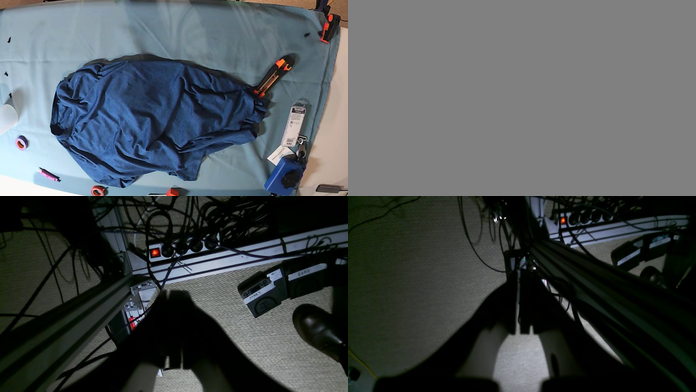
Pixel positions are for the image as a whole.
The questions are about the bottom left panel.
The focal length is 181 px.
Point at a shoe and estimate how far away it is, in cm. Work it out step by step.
Location: (317, 328)
Edge pixels: (311, 345), (329, 313)
Size in pixels = √((329 − 311)² + (345 − 313)²) = 37 px
Physical size ≈ 12.9 cm
Distance = focal length × physical size ÷ size in pixels = 181 × 12.9 ÷ 37 = 63.1 cm
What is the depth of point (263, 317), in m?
0.720
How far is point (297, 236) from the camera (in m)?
0.473
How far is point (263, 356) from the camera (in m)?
0.793
